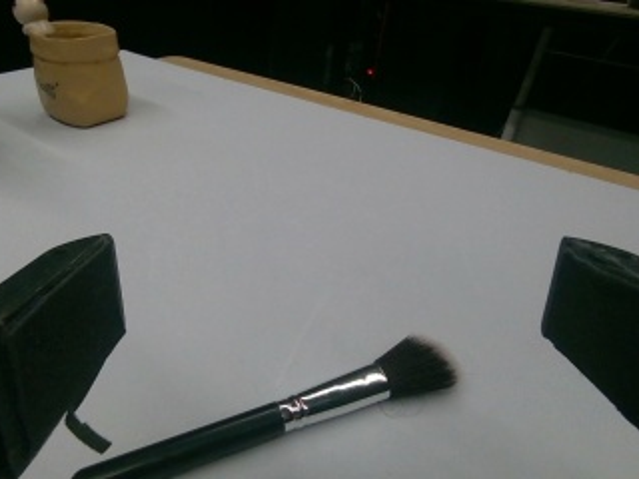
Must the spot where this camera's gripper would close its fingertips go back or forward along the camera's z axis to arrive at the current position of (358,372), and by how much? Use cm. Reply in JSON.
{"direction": "forward", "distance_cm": 6.5}

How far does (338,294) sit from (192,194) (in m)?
0.14

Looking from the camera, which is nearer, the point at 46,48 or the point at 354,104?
the point at 46,48

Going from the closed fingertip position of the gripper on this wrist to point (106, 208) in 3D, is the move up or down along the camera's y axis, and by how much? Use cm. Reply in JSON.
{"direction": "up", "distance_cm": 2.7}

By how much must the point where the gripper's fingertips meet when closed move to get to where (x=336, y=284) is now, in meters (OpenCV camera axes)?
(0.006, 0.018, 0.128)

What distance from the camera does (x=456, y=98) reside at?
5.368 ft

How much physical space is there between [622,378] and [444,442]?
107 mm

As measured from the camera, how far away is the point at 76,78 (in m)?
0.36

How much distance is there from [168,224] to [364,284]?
0.13 m

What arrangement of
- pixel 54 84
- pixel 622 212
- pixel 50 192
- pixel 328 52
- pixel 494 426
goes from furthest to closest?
pixel 328 52
pixel 54 84
pixel 622 212
pixel 50 192
pixel 494 426

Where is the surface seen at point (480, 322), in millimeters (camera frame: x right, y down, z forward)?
(82, 42, 226)

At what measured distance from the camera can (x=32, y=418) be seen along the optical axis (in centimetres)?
5.9

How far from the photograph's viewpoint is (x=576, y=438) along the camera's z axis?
17.7 centimetres

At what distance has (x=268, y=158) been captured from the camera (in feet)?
1.20

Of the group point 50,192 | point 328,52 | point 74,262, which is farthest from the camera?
point 328,52

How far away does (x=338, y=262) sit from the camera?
0.26 m

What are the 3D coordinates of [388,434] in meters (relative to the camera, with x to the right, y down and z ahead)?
(0.027, 0.076, 0.171)

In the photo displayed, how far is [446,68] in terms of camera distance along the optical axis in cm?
156.0

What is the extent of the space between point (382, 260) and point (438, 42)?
5.116 feet

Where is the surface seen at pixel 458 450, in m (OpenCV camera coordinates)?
(0.053, 0.081, 0.168)

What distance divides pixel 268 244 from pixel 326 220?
0.155 ft

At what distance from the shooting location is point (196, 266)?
0.24 meters

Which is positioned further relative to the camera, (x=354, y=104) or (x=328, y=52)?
(x=328, y=52)

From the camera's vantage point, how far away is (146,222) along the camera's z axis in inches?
10.79

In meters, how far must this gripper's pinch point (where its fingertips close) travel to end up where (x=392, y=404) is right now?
0.10

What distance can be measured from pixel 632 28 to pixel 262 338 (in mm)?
1116

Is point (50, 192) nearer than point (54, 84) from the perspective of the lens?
Yes
